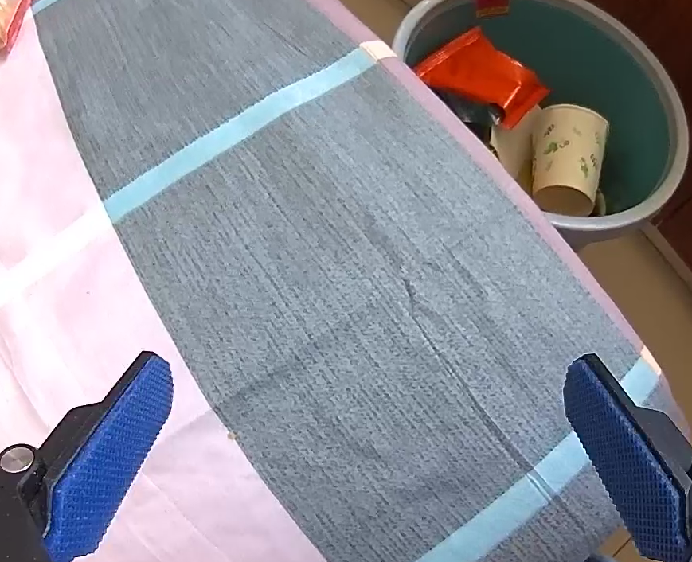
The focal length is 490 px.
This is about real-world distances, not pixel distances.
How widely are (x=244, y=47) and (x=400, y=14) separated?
0.77 metres

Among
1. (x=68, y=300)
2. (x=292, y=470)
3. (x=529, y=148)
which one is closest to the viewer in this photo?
(x=292, y=470)

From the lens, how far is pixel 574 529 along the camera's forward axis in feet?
0.54

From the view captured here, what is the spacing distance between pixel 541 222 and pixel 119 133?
0.706 ft

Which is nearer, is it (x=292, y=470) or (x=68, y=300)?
(x=292, y=470)

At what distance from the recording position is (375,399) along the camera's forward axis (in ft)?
0.61

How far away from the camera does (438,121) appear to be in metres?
0.23

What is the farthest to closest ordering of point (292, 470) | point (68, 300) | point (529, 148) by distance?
1. point (529, 148)
2. point (68, 300)
3. point (292, 470)

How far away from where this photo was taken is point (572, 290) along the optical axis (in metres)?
0.20

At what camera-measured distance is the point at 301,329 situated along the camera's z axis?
0.636ft

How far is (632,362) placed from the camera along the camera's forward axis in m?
0.19

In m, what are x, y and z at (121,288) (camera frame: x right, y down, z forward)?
(-0.099, 0.005, 0.201)

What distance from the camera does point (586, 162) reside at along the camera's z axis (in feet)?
1.14

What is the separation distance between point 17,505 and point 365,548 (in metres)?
0.14

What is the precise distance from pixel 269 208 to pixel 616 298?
670 millimetres

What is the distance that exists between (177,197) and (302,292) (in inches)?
2.95

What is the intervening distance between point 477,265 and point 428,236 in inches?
0.96

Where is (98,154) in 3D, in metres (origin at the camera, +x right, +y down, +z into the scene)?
(-0.129, -0.062, 0.223)

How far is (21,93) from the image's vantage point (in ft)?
0.78

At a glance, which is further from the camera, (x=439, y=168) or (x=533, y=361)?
(x=439, y=168)

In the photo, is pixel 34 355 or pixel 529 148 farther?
pixel 529 148

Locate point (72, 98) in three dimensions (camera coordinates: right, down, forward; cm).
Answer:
(-16.0, -10.0, 23.6)

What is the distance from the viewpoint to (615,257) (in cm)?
71.6
